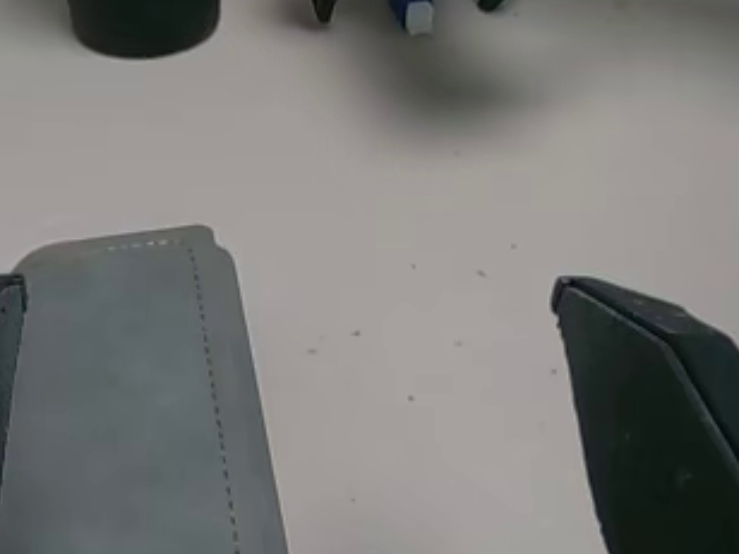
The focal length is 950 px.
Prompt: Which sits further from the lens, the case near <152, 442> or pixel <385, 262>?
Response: Pixel <385, 262>

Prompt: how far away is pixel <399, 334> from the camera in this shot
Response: 254 millimetres

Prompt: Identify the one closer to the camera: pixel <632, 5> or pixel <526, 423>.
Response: Pixel <526, 423>

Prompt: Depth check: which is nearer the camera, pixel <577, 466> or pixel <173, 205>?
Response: Pixel <577, 466>

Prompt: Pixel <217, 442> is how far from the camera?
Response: 193 millimetres

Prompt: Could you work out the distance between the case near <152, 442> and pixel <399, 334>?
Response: 84 millimetres

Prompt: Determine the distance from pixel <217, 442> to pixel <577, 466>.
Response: 85 millimetres

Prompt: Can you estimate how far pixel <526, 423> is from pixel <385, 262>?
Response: 65 millimetres

